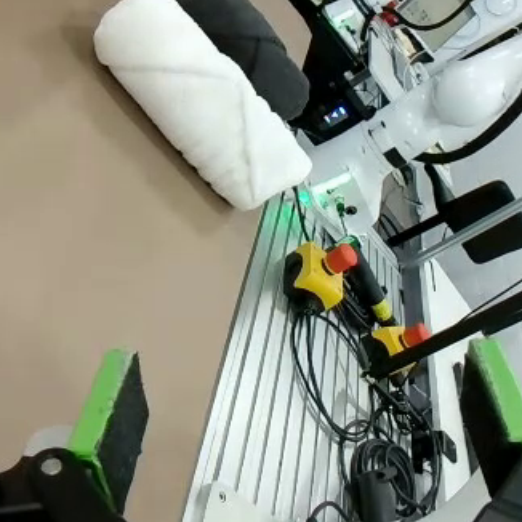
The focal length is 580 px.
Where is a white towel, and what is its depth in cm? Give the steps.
Pixel: (197, 93)
Opposite edges: (117, 3), (279, 191)
Apparent size = sqrt((279 - 117)^2 + (191 - 3)^2) = 248 px
True size ≈ 20.9 cm
Distance = focal length * true size / apparent size = 580 * 20.9 / 248 = 48.9 cm
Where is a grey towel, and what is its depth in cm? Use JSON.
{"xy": [240, 34], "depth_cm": 61.6}
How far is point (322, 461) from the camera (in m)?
0.679
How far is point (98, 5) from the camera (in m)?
0.506
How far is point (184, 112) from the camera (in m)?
0.461
